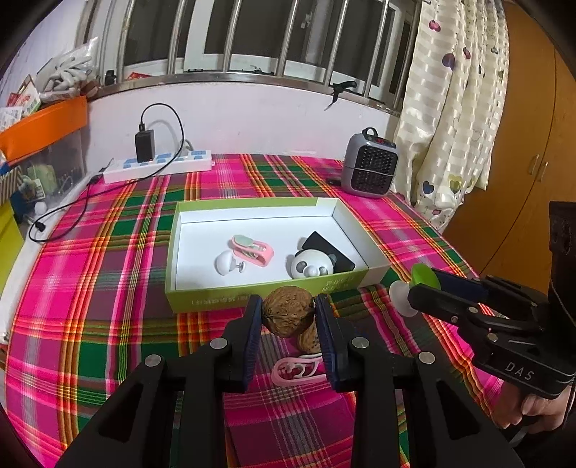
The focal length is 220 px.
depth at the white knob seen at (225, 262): 225 millimetres
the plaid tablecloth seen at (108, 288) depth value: 184 millimetres
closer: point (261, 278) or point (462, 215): Point (261, 278)
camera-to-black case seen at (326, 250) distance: 259 millimetres
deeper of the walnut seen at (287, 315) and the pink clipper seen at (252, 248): The pink clipper
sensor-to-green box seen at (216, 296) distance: 184 millimetres
